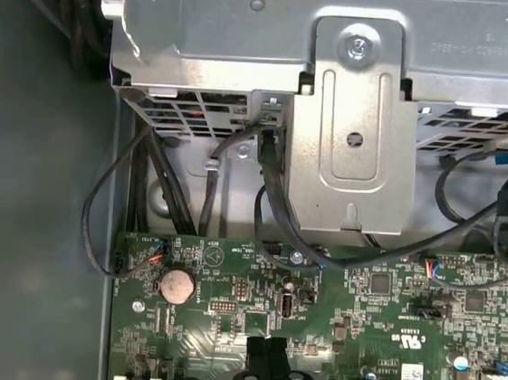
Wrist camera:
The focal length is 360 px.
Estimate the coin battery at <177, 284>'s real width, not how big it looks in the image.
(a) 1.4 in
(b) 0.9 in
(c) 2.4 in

b

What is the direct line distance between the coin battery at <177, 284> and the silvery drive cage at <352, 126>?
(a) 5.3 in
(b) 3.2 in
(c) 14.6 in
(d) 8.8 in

a

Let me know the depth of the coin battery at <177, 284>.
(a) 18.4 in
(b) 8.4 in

b

